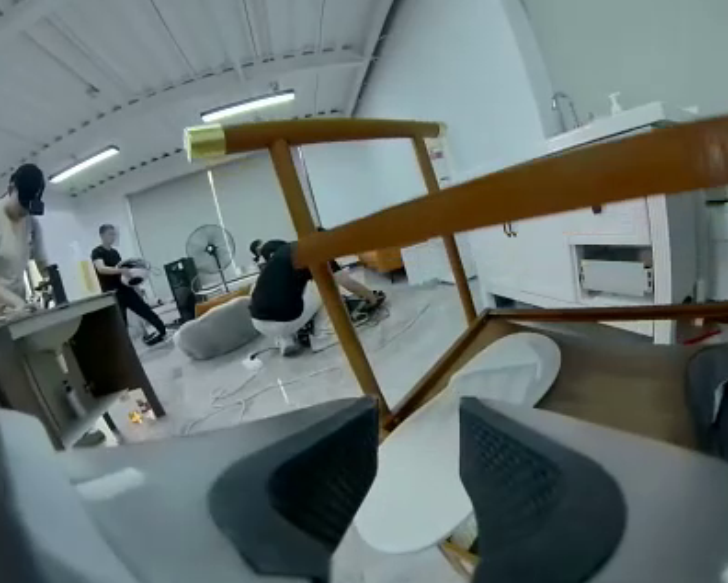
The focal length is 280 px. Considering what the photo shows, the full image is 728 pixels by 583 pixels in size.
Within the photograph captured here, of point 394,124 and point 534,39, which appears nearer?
point 394,124

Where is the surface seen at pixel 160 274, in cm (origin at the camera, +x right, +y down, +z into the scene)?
(-378.4, -22.0, 470.8)

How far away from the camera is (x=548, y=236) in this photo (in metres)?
0.88

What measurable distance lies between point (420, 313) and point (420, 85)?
2.17m

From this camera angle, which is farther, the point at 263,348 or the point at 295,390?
the point at 263,348

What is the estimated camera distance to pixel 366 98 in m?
3.67

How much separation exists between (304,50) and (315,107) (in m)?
1.66

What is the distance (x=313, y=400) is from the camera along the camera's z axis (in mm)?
1287

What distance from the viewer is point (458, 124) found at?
6.221ft

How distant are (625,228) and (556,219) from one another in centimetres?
27.5

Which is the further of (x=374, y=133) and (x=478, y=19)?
(x=478, y=19)

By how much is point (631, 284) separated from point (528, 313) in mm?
565

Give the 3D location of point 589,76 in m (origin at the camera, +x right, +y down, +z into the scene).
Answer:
(1.135, -1.109, 0.875)

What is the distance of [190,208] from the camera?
4497 millimetres

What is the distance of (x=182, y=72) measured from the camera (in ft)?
7.89

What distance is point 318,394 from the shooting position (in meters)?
1.33

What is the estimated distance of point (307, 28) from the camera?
7.476 feet
